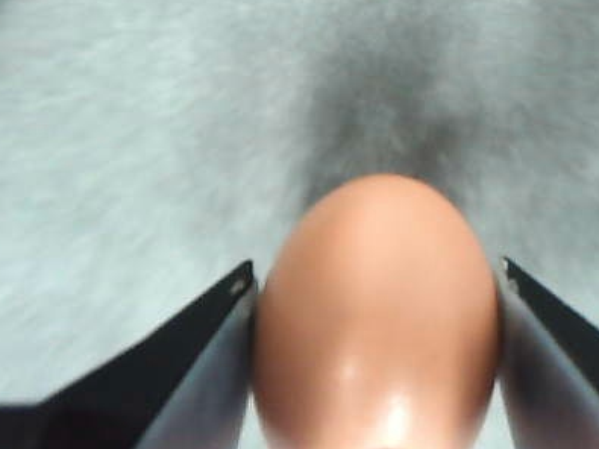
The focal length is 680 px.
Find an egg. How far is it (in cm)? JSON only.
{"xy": [375, 345], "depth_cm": 9.6}
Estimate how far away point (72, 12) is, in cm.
15.0
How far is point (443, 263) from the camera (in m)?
0.107
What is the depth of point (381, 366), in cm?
9.4
